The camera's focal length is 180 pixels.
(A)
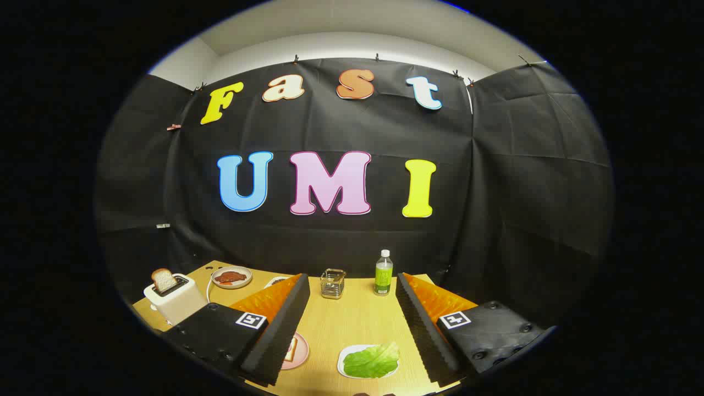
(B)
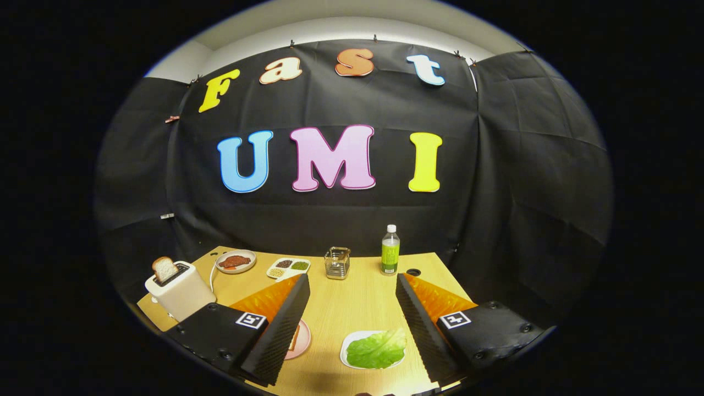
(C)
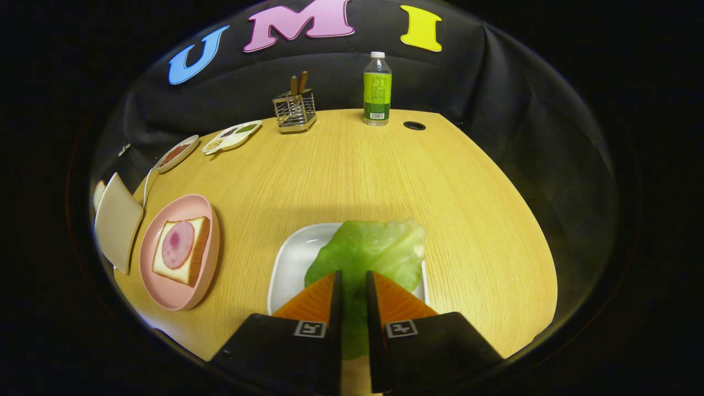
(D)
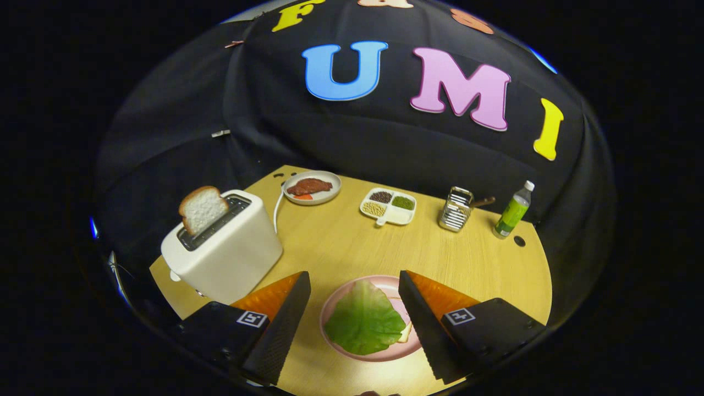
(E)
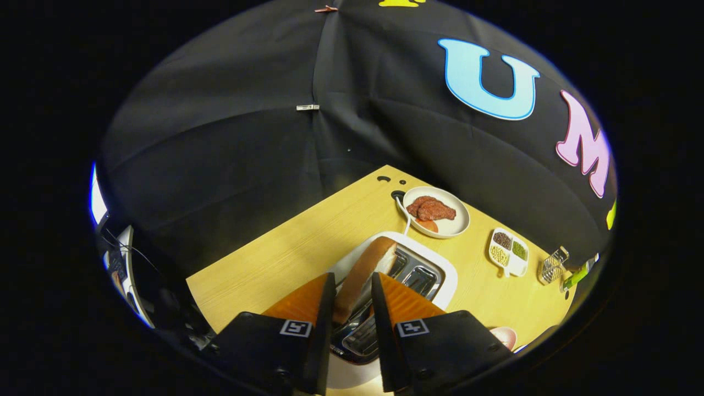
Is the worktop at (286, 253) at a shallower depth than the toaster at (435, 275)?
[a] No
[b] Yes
[a] No
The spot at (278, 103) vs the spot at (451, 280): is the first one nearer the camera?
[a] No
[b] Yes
[a] No
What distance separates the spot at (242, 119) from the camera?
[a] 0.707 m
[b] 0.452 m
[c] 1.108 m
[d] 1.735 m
[b] 0.452 m
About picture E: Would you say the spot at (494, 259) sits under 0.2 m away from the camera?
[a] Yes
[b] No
[b] No
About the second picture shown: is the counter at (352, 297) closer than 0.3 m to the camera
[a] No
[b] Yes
[a] No
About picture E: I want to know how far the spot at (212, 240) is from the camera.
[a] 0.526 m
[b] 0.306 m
[a] 0.526 m
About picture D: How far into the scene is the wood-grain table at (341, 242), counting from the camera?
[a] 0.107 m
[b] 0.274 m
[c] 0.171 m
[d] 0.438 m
[d] 0.438 m
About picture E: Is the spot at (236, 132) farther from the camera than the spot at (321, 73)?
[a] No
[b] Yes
[a] No
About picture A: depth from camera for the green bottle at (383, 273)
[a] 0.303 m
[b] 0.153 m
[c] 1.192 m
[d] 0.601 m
[d] 0.601 m
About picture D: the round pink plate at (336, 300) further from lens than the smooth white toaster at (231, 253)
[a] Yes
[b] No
[a] Yes
